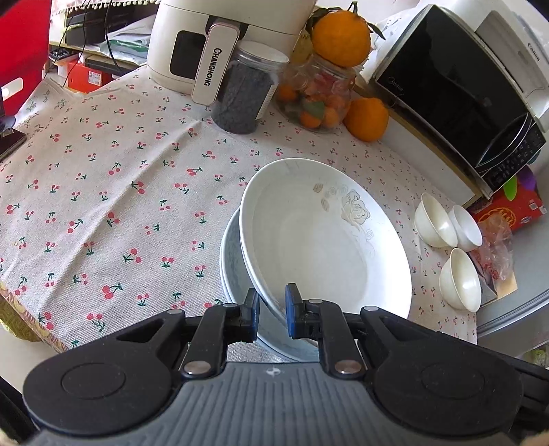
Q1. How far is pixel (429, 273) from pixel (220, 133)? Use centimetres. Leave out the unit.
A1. 38.9

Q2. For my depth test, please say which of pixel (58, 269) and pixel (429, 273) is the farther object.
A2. pixel (429, 273)

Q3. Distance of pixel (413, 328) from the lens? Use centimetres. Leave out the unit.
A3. 7.7

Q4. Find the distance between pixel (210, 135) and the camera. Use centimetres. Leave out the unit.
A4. 31.4

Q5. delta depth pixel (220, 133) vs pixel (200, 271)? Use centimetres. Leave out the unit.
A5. 10.2

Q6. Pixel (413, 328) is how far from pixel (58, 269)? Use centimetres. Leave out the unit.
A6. 24.6

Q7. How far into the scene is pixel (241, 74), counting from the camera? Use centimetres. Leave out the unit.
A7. 26.9

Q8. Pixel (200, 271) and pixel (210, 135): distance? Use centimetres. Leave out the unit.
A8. 19.0

